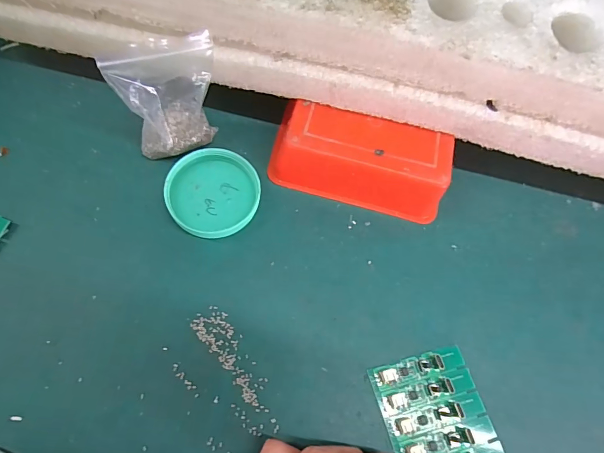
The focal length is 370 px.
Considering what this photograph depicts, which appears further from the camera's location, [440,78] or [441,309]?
[441,309]

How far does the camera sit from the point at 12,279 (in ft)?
0.745

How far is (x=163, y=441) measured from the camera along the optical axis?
0.207 meters

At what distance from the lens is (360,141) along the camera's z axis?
257 millimetres

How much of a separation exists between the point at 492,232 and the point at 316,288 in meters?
0.140

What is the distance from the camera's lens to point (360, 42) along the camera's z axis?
0.219m

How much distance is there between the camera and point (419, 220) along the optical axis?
0.936 ft

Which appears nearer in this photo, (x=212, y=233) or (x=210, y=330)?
(x=210, y=330)

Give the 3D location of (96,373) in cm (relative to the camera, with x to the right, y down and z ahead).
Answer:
(-12.7, 9.0, 21.5)

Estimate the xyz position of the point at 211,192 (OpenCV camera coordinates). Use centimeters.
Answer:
(-6.8, -2.5, 26.8)

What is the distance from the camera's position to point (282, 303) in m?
0.247

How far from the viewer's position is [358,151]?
0.254 metres

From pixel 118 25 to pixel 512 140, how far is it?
275 millimetres

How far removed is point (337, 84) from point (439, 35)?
0.062m

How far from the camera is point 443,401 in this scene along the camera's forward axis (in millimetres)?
237

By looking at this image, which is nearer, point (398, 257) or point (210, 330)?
point (210, 330)

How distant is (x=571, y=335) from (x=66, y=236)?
13.74 inches

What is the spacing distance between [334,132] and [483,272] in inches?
5.71

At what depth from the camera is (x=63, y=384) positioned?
20.8 centimetres

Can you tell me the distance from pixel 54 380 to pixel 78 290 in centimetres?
5.5

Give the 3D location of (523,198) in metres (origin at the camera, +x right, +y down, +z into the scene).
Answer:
(0.168, -0.022, 0.303)
